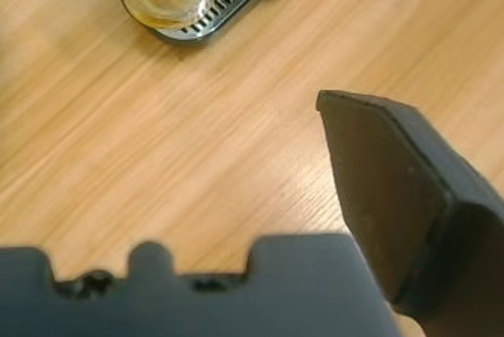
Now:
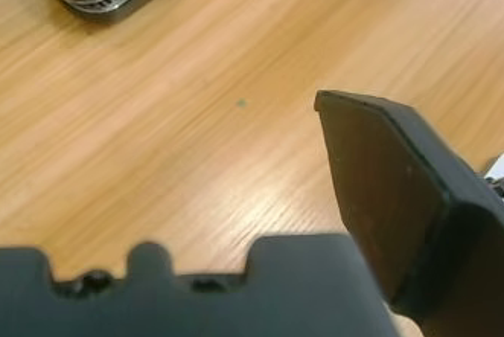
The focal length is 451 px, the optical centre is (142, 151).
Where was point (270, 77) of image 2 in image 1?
[400, 94]
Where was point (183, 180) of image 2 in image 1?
[302, 229]
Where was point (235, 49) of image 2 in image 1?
[354, 62]
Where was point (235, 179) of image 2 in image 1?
hidden
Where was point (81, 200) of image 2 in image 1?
[188, 257]
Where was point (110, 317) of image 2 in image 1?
on the gripper
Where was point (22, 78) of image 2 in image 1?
[112, 119]
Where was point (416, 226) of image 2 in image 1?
on the gripper
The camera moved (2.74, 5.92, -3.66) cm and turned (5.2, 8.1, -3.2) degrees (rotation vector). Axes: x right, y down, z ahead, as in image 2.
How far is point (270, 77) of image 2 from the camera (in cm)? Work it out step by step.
In image 1: (400, 94)
Lens distortion: small
Without the rotation = (400, 94) rotated by (-5.2, -8.1, 3.2) degrees = (321, 149)
Shift in y = 149 - 77 = 72 px
Pixels from centre = 149 - 151 = -2 px
Depth = (focal length · move down - pixels from centre · move ahead) / shift = (451 · 5.92 - (-2) · (-3.66)) / 72 = (2669.92 - 7.32) / 72 = 2662.6 / 72 = 37.0 cm
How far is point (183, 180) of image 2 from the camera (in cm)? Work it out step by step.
In image 1: (302, 229)
Lens distortion: small
Without the rotation = (302, 229) rotated by (-5.2, -8.1, 3.2) degrees = (230, 275)
Shift in y = 275 - 180 = 95 px
Pixels from centre = 275 - 151 = 124 px
Depth = (focal length · move down - pixels from centre · move ahead) / shift = (451 · 5.92 - 124 · (-3.66)) / 95 = (2669.92 - (-453.84)) / 95 = 3123.76 / 95 = 32.9 cm
